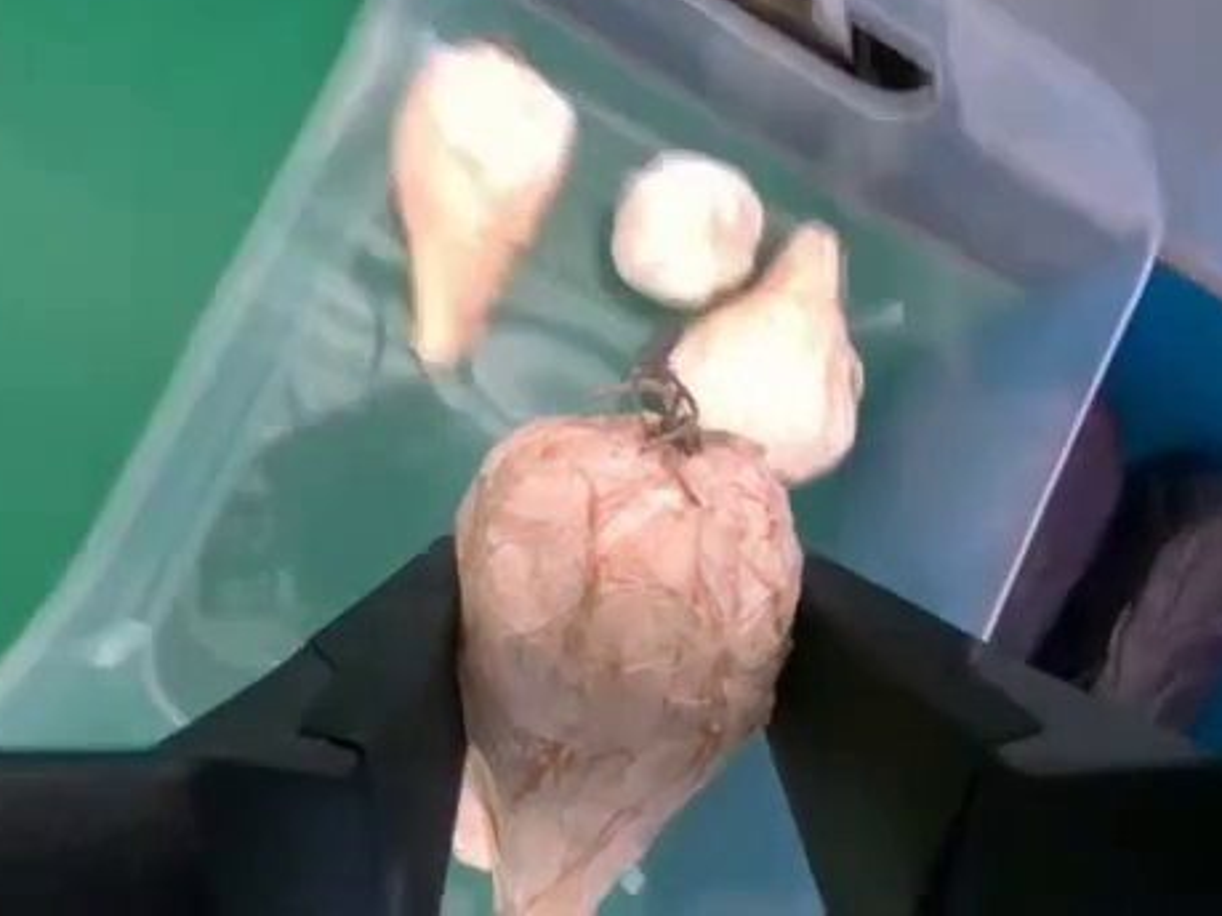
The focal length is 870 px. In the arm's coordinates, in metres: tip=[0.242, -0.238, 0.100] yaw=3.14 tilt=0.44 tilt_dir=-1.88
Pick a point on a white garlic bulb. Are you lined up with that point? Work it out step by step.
White garlic bulb: pixel (624, 621)
Where the gripper would land: (591, 580)
Offset right in the picture: about -0.003 m
Offset up in the picture: about -0.001 m
Picture right, in the arm's axes = (cos(yaw), sin(yaw)) = (cos(3.14), sin(3.14)) = (-1.000, 0.002)
Picture up, in the arm's axes = (-sin(yaw), cos(yaw)) = (-0.002, -1.000)
Move = offset right * picture right + offset up * picture up = -0.003 * (-1.000, 0.002) + (-0.001) * (-0.002, -1.000) = (0.003, 0.001) m
Goal = tip + move = (0.242, -0.238) + (0.003, 0.001) = (0.245, -0.237) m
Distance to move = sqrt(0.003^2 + 0.001^2) = 0.003 m
Lined up (within 0.02 m)? 0.003 < 0.02, so yes
